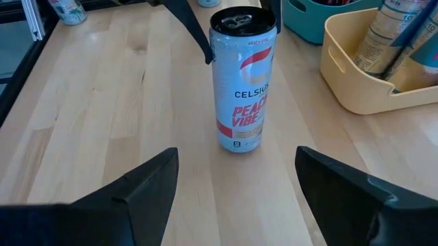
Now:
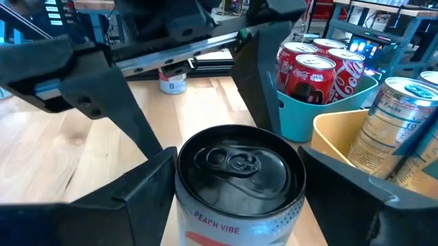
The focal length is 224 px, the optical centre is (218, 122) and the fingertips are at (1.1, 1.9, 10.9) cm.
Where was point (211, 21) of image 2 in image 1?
out of view
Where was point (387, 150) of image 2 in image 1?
[386, 42]
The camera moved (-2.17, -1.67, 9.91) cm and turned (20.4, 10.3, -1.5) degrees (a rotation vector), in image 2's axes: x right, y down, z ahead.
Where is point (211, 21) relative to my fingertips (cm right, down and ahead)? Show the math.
Match in image 1: out of view, so can't triangulate
Estimated depth ≈ 14.2 cm
Right of the camera = (x − centre x) × depth ÷ focal length = (211 − 218) × 14.2 ÷ 224 = -0.4 cm
Down from the camera = (y − centre y) × depth ÷ focal length = (21 − 122) × 14.2 ÷ 224 = -6.4 cm
Offset = (right, down, depth) − fingertips = (-0.4, -6.4, 14.2) − (1.1, 1.9, 10.9) = (-1.5, -8.3, 3.3) cm
Is that point where the fingertips would close? no
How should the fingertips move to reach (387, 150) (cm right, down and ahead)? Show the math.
Match in image 1: (386, 42)
Lens distortion: small
Without the rotation = (386, 42) rotated by (-20.4, -10.3, 1.5) degrees = (324, 132)
Parallax in x = 324 − 387 = -63 px
Pixels from centre = 324 − 218 = 106 px
Depth = (focal length × move right − pixels from centre × move ahead) ÷ parallax = (224 × (-2.17) − 106 × 9.91) ÷ (-63) = (-486.08 − 1050.46) ÷ (-63) = -1536.54 ÷ (-63) = 24.4 cm
Right of the camera ≈ 18.7 cm
Down from the camera ≈ 3.2 cm
Offset = (right, down, depth) − fingertips = (18.7, 3.2, 24.4) − (1.1, 1.9, 10.9) = (17.6, 1.3, 13.5) cm
Is that point where the fingertips would close? no
